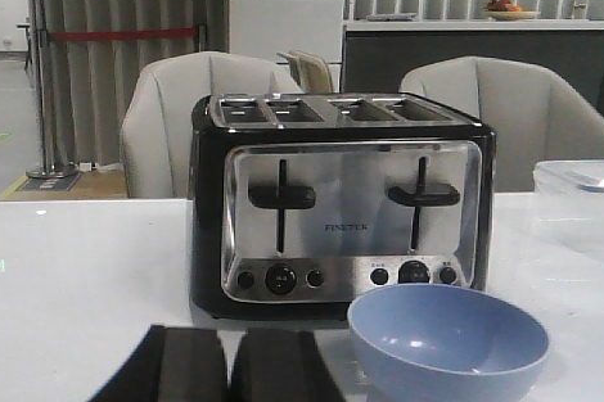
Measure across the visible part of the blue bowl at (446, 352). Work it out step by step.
True size ≈ 12.4 cm
Edges: (355, 351), (548, 351)
Size in the image = 548 − 355 = 193 px
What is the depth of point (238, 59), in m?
1.599
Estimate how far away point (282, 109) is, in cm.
64.5
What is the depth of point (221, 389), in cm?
9.8
